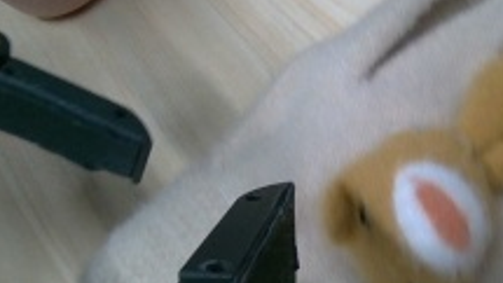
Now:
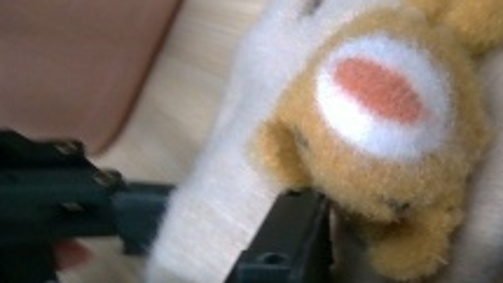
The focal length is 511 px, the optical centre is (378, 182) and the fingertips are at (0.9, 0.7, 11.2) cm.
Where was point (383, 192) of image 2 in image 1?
out of view
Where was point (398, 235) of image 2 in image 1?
out of view
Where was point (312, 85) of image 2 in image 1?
[391, 183]
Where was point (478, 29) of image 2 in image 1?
out of view
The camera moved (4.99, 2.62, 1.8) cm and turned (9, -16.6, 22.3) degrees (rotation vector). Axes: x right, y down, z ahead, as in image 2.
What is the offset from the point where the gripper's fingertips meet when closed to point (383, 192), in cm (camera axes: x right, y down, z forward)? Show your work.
In image 1: out of view, so can't triangulate
Depth ≈ 9.2 cm
Right of the camera = (x - centre x) * depth / focal length = (383 - 378) * 9.2 / 511 = 0.1 cm
Down from the camera = (y - centre y) * depth / focal length = (192 - 182) * 9.2 / 511 = 0.2 cm
From the fingertips = (right, down, depth) - fingertips = (0.1, 0.2, 9.2) - (0.9, 0.7, 11.2) = (-0.8, -0.5, -2.0) cm
Would closing now pinch that exact spot? maybe
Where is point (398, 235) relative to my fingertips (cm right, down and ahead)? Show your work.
In image 1: out of view, so can't triangulate
Depth ≈ 9.3 cm
Right of the camera = (x - centre x) * depth / focal length = (398 - 378) * 9.3 / 511 = 0.4 cm
Down from the camera = (y - centre y) * depth / focal length = (235 - 182) * 9.3 / 511 = 1.0 cm
From the fingertips = (right, down, depth) - fingertips = (0.4, 1.0, 9.3) - (0.9, 0.7, 11.2) = (-0.5, 0.3, -1.9) cm
Would closing now pinch that exact spot? yes
